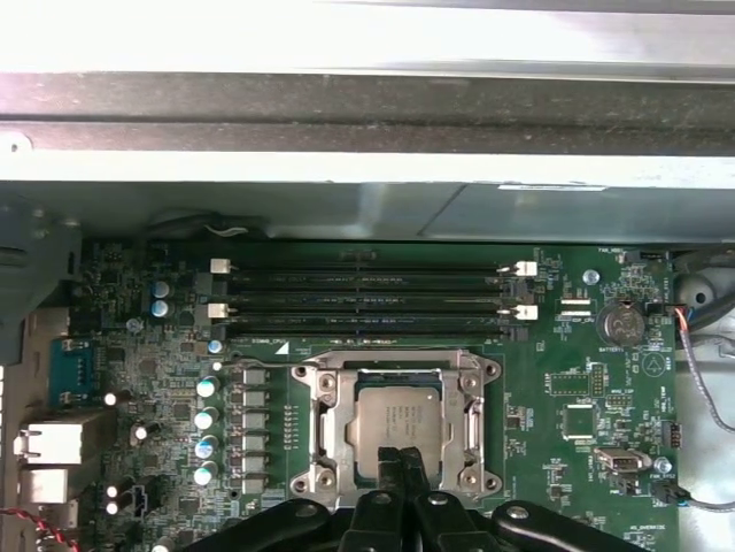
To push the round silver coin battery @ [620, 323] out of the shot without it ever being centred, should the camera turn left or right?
left
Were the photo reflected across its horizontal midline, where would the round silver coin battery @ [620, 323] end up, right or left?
right
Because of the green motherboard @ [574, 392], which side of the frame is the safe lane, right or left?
left
